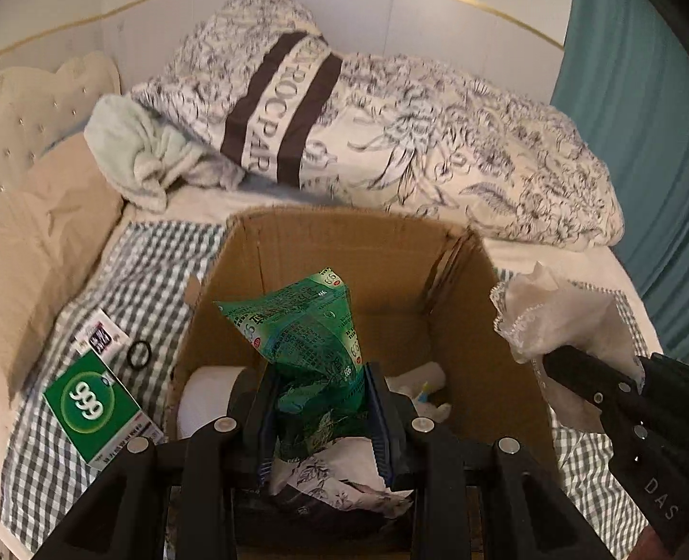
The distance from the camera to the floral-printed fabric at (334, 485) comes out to 161 millimetres.
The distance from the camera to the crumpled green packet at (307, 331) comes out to 102 millimetres.
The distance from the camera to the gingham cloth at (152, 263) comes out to 373 millimetres.
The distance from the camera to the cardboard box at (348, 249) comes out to 283 millimetres.
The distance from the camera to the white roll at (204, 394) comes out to 139 millimetres.
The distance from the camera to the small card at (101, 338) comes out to 269 millimetres.
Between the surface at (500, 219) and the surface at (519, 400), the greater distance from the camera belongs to the surface at (500, 219).
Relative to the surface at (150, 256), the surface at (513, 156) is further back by 112 millimetres.
